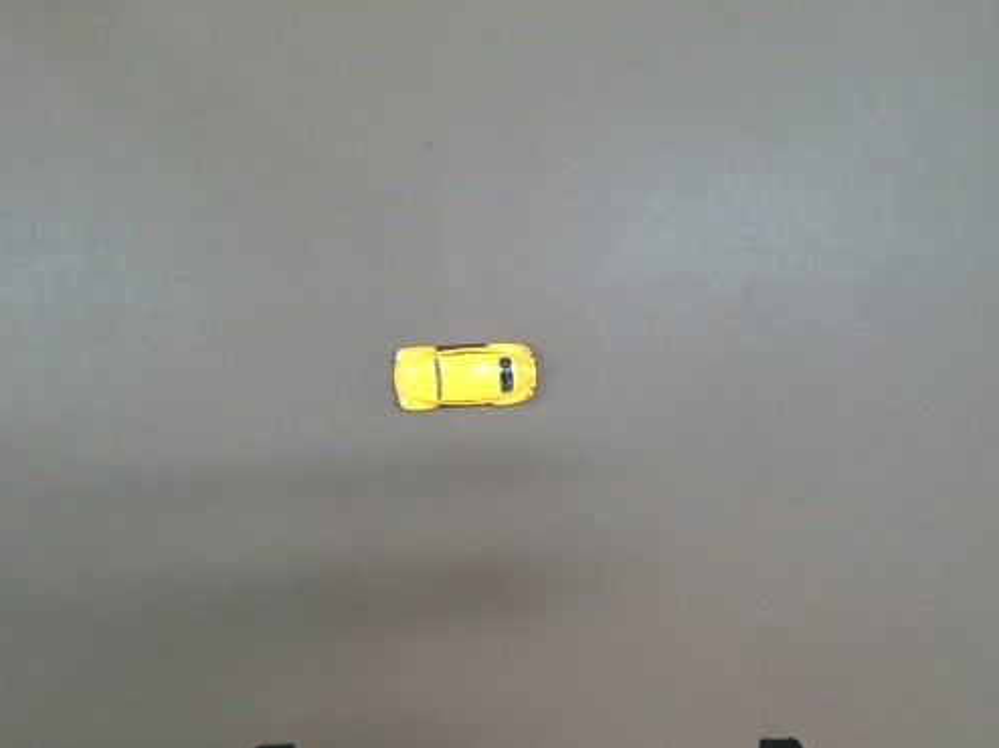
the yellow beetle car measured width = 44 millimetres
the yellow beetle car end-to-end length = 102 millimetres
